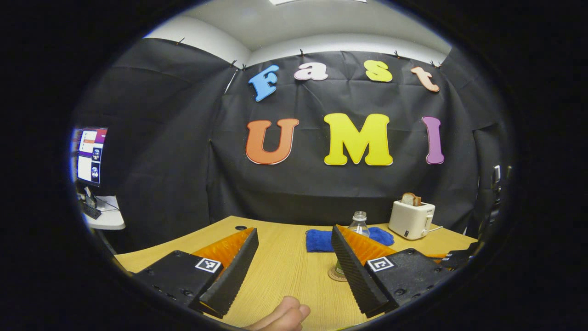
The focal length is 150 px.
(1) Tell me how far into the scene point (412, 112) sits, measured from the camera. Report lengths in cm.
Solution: about 52.8 centimetres
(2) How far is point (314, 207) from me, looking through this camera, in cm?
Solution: about 63.5 centimetres
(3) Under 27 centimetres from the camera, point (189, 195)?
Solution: no
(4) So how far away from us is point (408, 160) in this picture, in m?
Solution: about 0.531 metres
